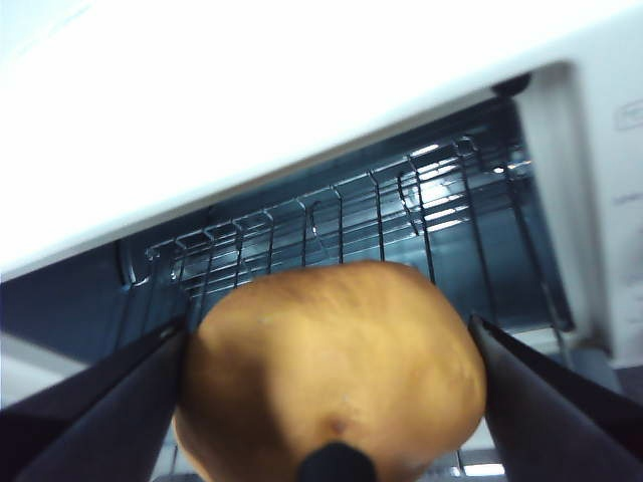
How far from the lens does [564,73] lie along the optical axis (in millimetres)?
88

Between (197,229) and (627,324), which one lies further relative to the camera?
(197,229)

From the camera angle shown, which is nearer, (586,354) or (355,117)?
(355,117)

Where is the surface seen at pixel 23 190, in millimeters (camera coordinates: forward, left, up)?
(154, 104, 17)

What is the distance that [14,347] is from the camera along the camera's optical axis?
0.227 metres

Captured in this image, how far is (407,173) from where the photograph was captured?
29.4 cm

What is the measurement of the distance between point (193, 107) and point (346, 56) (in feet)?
0.154

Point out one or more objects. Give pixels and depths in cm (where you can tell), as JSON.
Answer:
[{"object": "potato", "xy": [332, 372], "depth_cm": 9.7}, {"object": "wire rack", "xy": [342, 235]}]

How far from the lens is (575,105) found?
93 mm

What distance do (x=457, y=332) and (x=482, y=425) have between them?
145 millimetres

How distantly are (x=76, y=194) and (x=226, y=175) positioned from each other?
5.7 centimetres

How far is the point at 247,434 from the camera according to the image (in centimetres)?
9.9

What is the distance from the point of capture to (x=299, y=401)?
0.096 meters

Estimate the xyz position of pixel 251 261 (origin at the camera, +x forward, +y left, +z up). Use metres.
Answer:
(0.343, 0.059, -0.017)

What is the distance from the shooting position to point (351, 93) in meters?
0.095

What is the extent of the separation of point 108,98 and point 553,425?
0.526 feet

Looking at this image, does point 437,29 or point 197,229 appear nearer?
point 437,29

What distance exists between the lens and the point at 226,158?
10.6 centimetres
